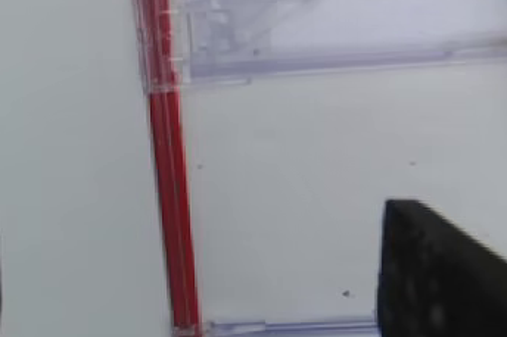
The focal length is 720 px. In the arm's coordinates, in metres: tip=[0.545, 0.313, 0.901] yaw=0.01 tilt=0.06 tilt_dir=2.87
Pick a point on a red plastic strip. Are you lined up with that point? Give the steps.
Red plastic strip: at (155, 78)
Where the gripper would land: (205, 35)
Gap right in the image ≈ -0.017 m
Gap up in the image ≈ -0.016 m
Image right, in the arm's axes = (cos(yaw), sin(yaw)) = (cos(0.01), sin(0.01)) = (1.000, 0.010)
Image up, in the arm's axes = (-sin(yaw), cos(yaw)) = (-0.010, 1.000)
Move = gap right · image right + gap up · image up = -0.017 · (1.000, 0.010) + (-0.016) · (-0.010, 1.000) = (-0.017, -0.016) m
New position = tip + move = (0.545, 0.313) + (-0.017, -0.016) = (0.528, 0.297) m
Distance to move = √((-0.017)² + (-0.016)²) = 0.023 m
Lined up (within 0.02 m)? 0.023 ≥ 0.02, so no
